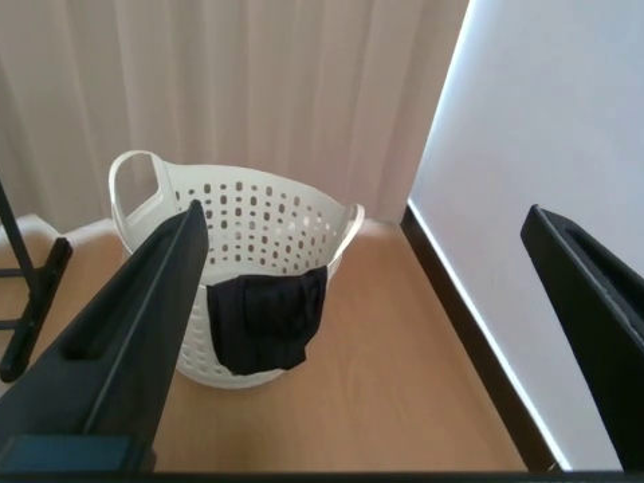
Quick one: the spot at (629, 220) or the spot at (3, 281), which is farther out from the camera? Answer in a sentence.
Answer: Of the spot at (3, 281) and the spot at (629, 220), the more distant from the viewpoint is the spot at (3, 281).
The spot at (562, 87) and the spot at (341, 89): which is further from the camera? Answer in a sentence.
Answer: Of the spot at (562, 87) and the spot at (341, 89), the one sitting further away is the spot at (341, 89).
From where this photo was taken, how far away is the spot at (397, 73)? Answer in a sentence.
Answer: The range from the camera to the spot at (397, 73) is 41.4 in.
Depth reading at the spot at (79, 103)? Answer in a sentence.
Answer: The distance from the camera to the spot at (79, 103) is 40.0 in.
